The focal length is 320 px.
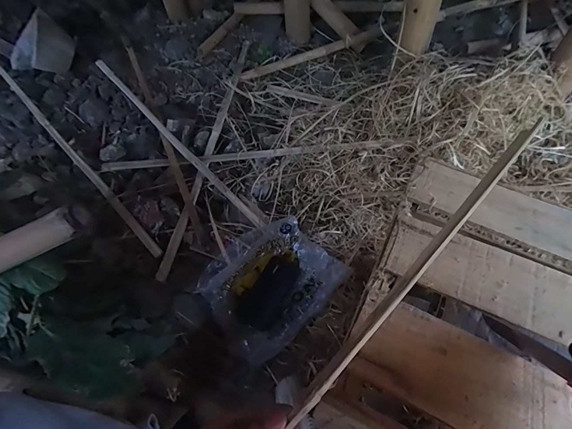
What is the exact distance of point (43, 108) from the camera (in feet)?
3.747

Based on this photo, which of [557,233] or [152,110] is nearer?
[557,233]

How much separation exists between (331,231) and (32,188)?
84.2 centimetres

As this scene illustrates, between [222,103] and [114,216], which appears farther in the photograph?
[222,103]

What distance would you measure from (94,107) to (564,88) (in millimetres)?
1457

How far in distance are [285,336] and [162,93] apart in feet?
3.012

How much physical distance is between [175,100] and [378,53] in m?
0.786

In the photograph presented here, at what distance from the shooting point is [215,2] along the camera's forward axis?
1.344 metres

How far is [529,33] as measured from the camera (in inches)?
42.72

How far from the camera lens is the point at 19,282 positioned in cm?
57.1

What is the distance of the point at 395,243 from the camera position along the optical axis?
39.2 cm

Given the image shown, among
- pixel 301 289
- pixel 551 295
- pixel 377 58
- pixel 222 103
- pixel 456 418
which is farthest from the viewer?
pixel 377 58

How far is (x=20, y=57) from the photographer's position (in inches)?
51.13

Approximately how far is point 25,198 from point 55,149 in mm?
188

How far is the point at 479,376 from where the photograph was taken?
0.975 ft

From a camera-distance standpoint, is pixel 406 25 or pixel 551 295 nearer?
pixel 551 295

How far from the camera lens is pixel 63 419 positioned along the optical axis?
0.475 m

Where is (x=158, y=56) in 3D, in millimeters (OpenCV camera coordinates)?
(-467, -583, 1230)

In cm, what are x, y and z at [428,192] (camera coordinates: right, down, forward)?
(20.0, -3.0, 43.9)

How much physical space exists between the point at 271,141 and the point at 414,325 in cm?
75.6

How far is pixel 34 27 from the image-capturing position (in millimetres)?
1211

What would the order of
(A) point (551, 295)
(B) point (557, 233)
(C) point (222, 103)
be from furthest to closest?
(C) point (222, 103)
(B) point (557, 233)
(A) point (551, 295)

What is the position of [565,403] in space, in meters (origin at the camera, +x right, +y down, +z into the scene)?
(0.257, 0.174, 0.280)
